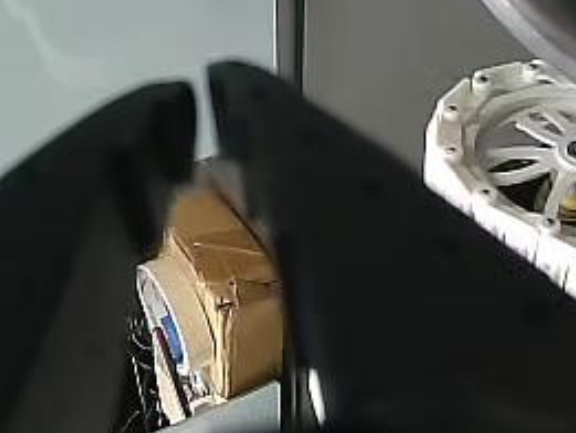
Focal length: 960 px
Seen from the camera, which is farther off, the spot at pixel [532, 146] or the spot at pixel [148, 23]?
the spot at pixel [148, 23]
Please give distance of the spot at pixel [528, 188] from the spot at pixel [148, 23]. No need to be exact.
304mm
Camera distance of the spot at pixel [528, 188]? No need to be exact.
349mm
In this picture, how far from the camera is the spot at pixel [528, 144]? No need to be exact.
363mm
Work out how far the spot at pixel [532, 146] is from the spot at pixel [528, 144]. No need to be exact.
2mm
